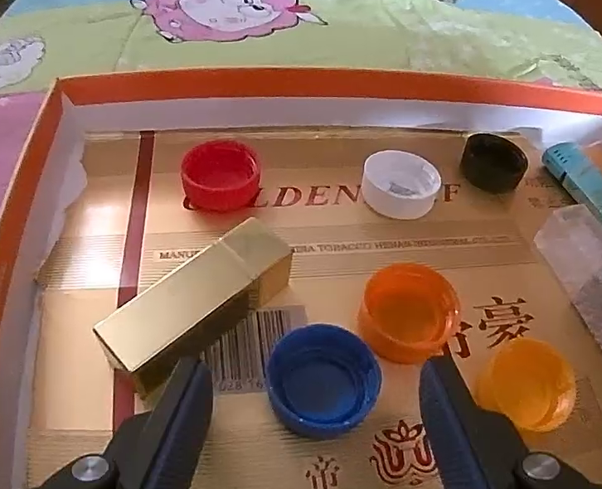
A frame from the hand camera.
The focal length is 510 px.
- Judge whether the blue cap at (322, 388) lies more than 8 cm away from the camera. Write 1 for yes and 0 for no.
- 1
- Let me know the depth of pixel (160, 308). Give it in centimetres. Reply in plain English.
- The depth of pixel (160, 308) is 13.4 cm.
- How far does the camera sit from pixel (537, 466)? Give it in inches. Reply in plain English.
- In camera coordinates, pixel (537, 466) has a depth of 2.9 in.
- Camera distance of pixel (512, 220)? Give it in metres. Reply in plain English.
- The depth of pixel (512, 220) is 0.198 m.
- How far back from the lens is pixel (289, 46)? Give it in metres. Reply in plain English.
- Measured from the camera, pixel (289, 46) is 0.292 m away.
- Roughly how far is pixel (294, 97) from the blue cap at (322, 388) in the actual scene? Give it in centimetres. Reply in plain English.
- Straight-line distance, pixel (294, 97) to the blue cap at (322, 388): 12.8 cm.
